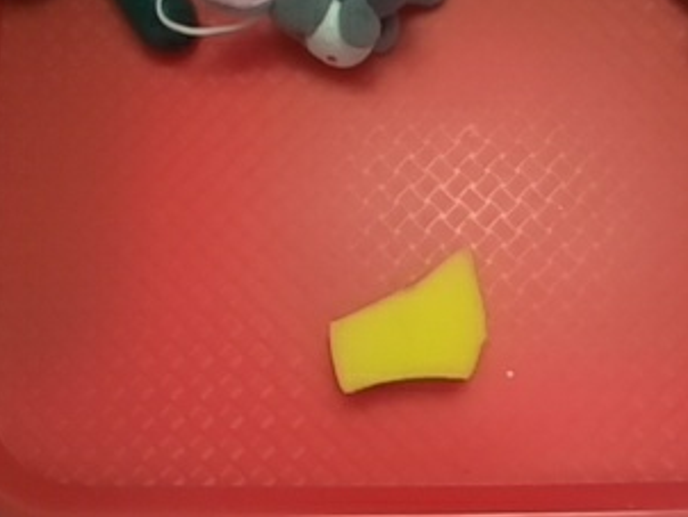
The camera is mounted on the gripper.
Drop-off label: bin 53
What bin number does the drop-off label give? 53
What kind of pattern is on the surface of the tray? A raised crisscross, basket-weave pattern
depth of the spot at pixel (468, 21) ~302 millimeters.
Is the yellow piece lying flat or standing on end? Lying flat
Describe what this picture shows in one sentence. A yellow, roughly wedge-shaped piece lies on a textured red tray, with a partly visible grey and white toy-like object at the top edge.
